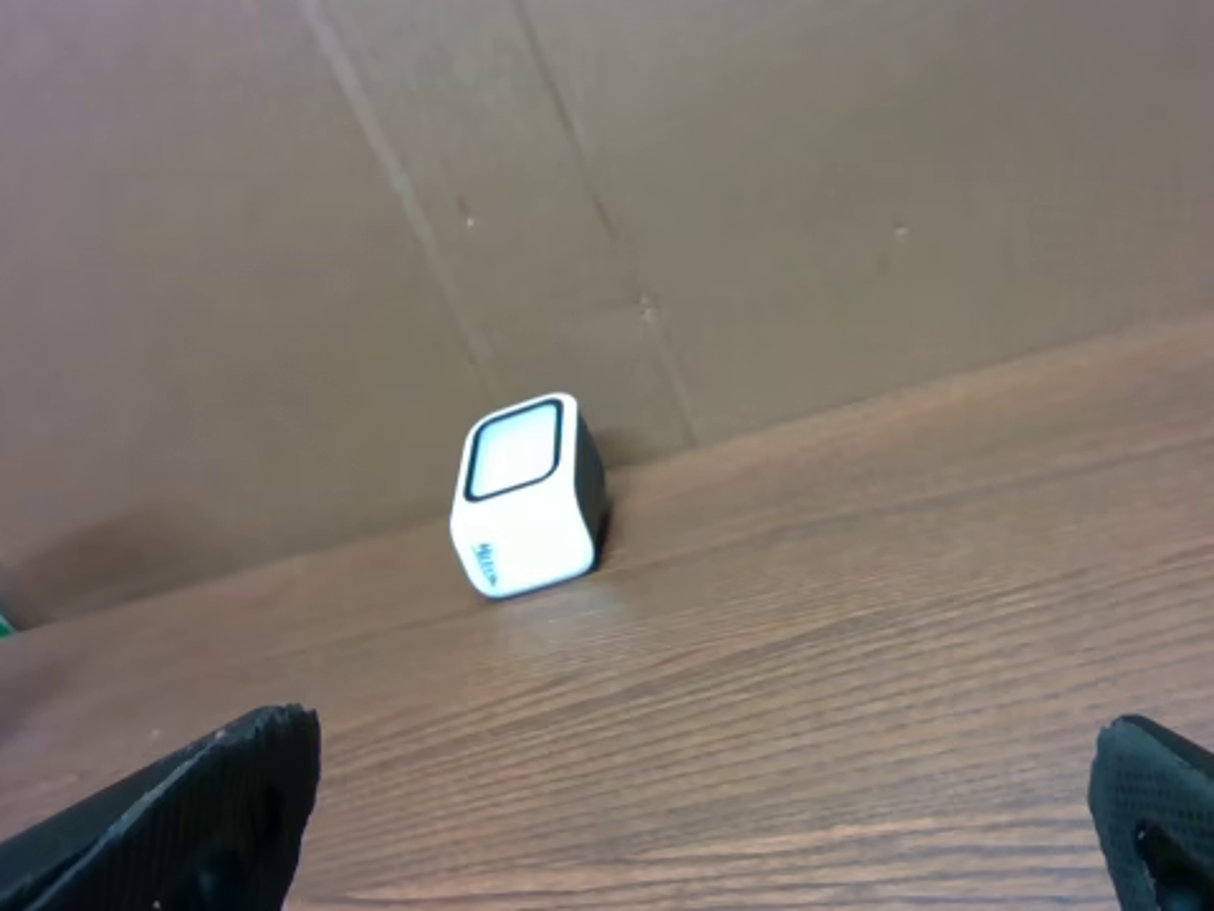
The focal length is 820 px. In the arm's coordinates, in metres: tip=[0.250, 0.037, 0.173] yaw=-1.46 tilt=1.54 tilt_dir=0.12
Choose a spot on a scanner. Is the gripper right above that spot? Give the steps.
Scanner: pixel (524, 497)
Where the gripper would land: below the picture
Error right in the picture ≈ -0.174 m
Error up in the picture ≈ 0.389 m
Picture right, in the arm's axes = (cos(yaw), sin(yaw)) = (cos(-1.46), sin(-1.46)) = (0.111, -0.994)
Picture up, in the arm's axes = (-sin(yaw), cos(yaw)) = (0.994, 0.111)
Move = error right · picture right + error up · picture up = -0.174 · (0.111, -0.994) + 0.389 · (0.994, 0.111) = (0.367, 0.216) m
New position = tip + move = (0.250, 0.037) + (0.367, 0.216) = (0.617, 0.253) m
Length of the move = √(0.367² + 0.216²) = 0.426 m
Lined up (within 0.02 m)? 0.426 ≥ 0.02, so no
